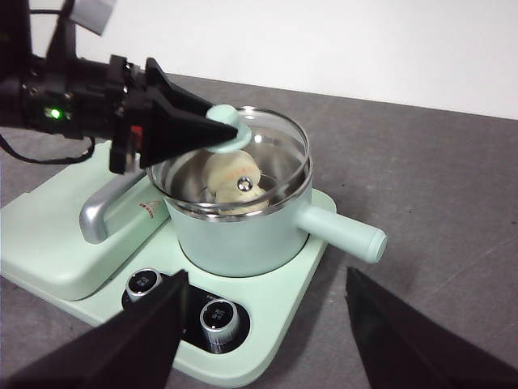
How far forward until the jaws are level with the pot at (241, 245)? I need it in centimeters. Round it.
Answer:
20 cm
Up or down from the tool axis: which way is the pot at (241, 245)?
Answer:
down
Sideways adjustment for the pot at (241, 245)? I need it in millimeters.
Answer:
23 mm left
